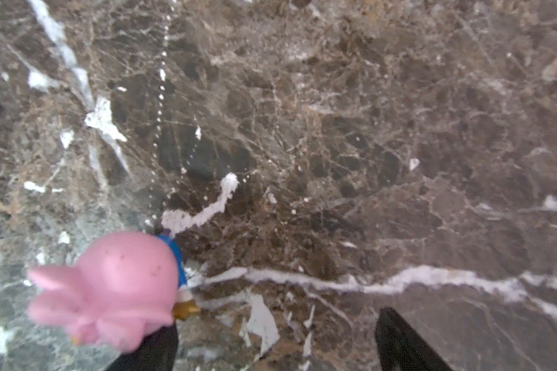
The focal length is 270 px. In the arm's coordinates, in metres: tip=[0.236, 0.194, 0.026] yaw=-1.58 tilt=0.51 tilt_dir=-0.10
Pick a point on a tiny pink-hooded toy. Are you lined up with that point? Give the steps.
Tiny pink-hooded toy: at (108, 298)
Spot straight below the gripper: (276, 304)
Error right in the picture ≈ -0.043 m
Error up in the picture ≈ 0.020 m
Picture right, in the arm's axes = (cos(yaw), sin(yaw)) = (cos(-1.58), sin(-1.58)) = (-0.009, -1.000)
Picture up, in the arm's axes = (-sin(yaw), cos(yaw)) = (1.000, -0.009)
Move = error right × picture right + error up × picture up = -0.043 × (-0.009, -1.000) + 0.020 × (1.000, -0.009) = (0.020, 0.043) m
Goal = tip + move = (0.236, 0.194) + (0.020, 0.043) = (0.256, 0.237) m
Length of the move = √(0.020² + 0.043²) = 0.047 m
Lined up (within 0.02 m)? 0.047 ≥ 0.02, so no
